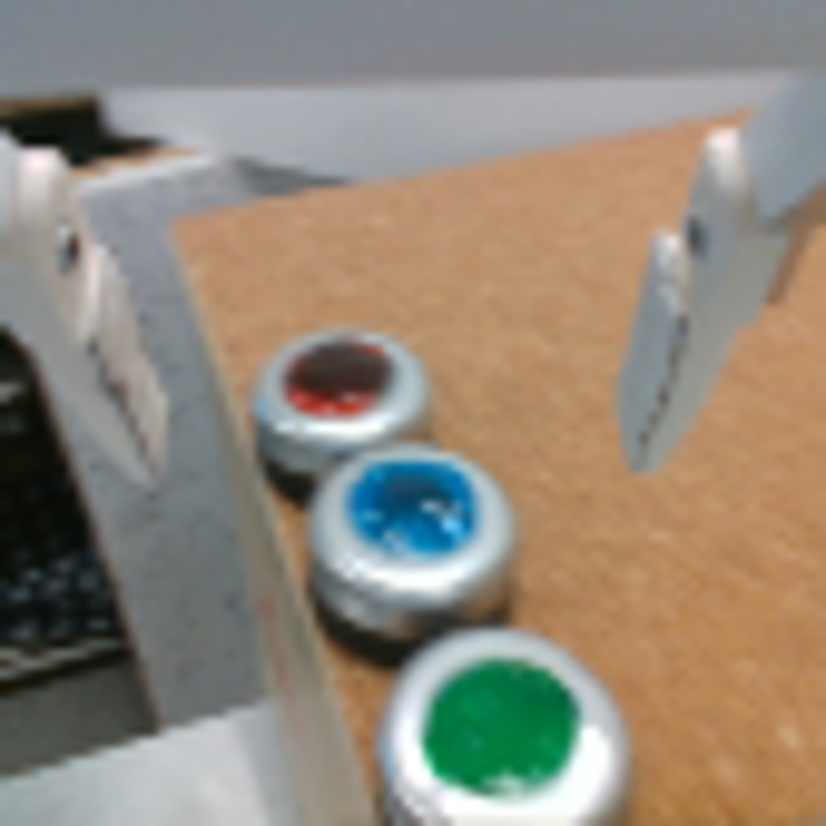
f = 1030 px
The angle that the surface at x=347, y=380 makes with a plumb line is 87 degrees.
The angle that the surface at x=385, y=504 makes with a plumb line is 71 degrees.
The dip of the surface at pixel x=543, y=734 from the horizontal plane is 9 degrees.
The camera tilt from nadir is 49 degrees.
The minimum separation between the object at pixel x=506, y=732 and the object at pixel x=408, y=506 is 4.2 cm.
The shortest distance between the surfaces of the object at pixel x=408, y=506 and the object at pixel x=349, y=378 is 3.6 cm.
